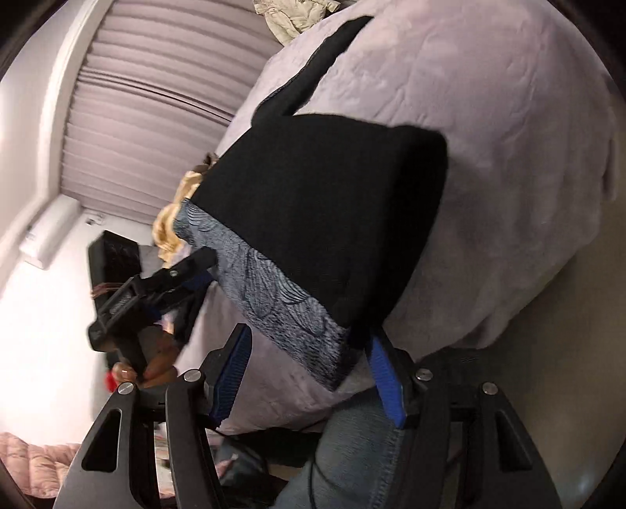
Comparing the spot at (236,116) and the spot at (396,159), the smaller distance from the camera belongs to the spot at (396,159).
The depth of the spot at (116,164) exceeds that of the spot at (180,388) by 160.9 cm.
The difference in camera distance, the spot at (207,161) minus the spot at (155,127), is -27.2 cm.
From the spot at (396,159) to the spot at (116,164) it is 269.4 cm.
